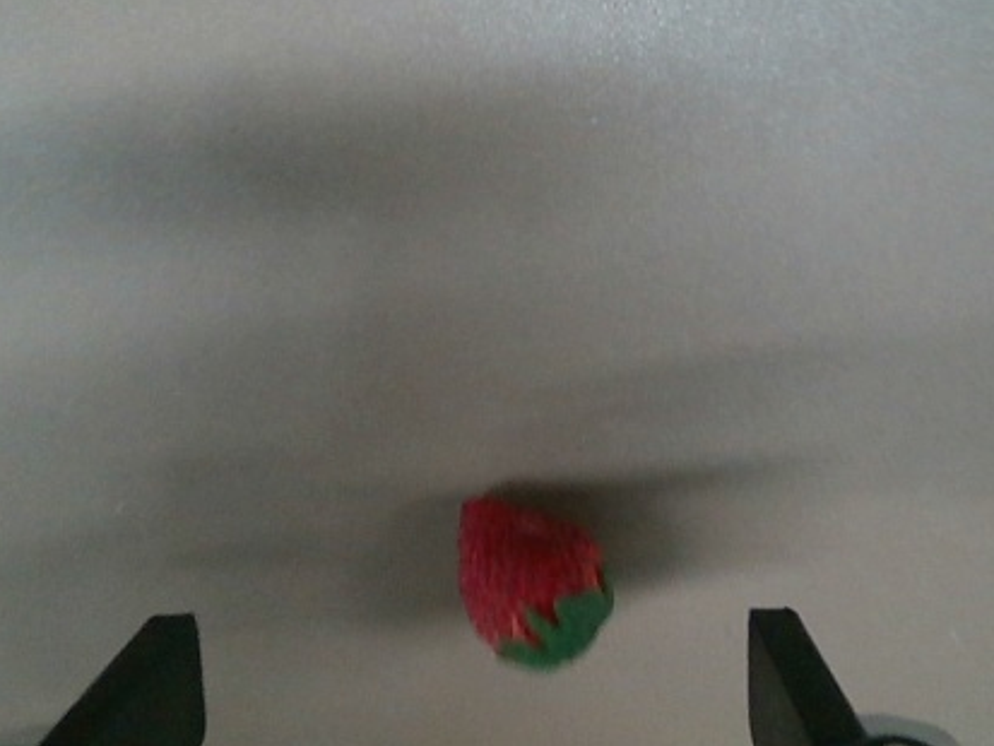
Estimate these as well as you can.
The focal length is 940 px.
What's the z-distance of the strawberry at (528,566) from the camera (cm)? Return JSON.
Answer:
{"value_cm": 19.6}
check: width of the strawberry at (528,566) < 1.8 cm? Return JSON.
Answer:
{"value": false}
